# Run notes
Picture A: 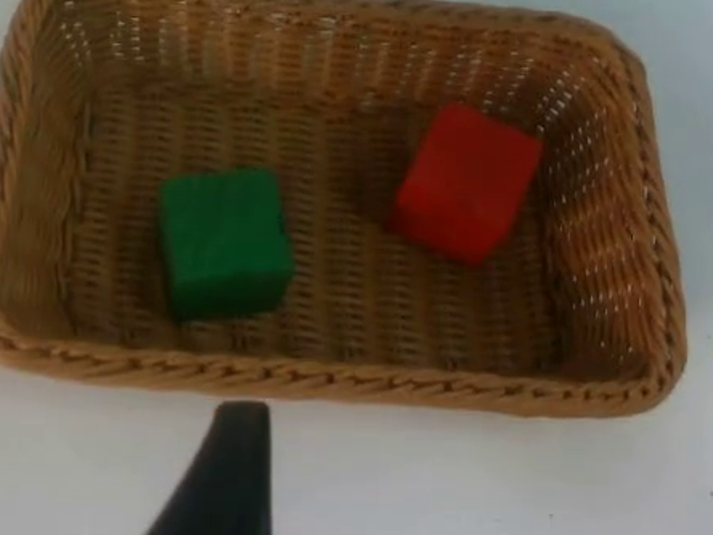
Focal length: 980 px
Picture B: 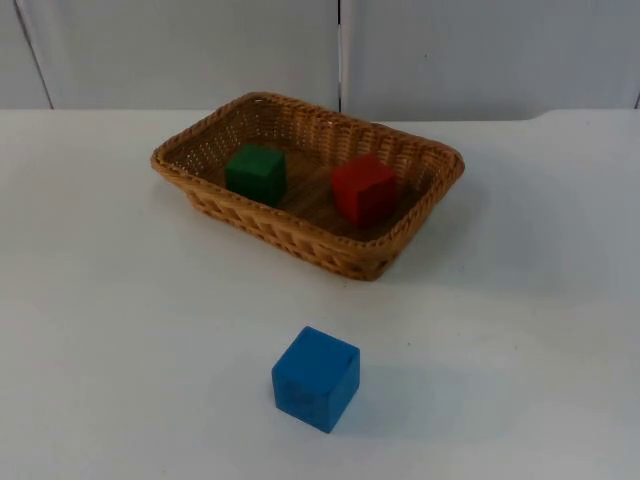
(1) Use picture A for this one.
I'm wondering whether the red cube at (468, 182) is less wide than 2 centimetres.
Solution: no
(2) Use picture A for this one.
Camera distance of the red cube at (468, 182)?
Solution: ~42.8 centimetres
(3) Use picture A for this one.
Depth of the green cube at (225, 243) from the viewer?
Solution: ~40.2 centimetres
